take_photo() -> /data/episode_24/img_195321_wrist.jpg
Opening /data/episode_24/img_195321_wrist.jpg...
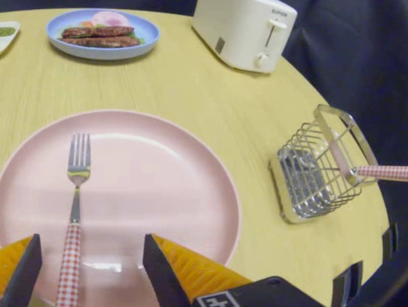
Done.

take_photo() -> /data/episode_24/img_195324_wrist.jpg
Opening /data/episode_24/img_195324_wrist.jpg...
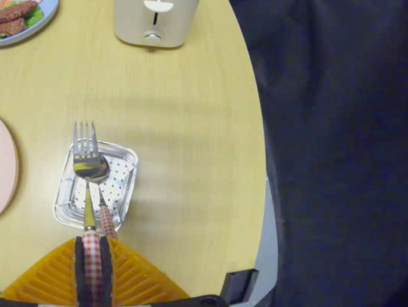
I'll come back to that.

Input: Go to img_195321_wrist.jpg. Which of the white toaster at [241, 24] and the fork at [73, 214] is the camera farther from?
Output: white toaster
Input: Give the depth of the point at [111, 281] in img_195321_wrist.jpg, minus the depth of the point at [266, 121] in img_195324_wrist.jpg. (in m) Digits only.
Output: -0.971
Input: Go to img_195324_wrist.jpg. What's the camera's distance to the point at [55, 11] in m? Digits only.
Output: 0.328
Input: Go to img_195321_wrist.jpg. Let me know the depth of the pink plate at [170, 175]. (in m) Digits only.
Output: 0.228
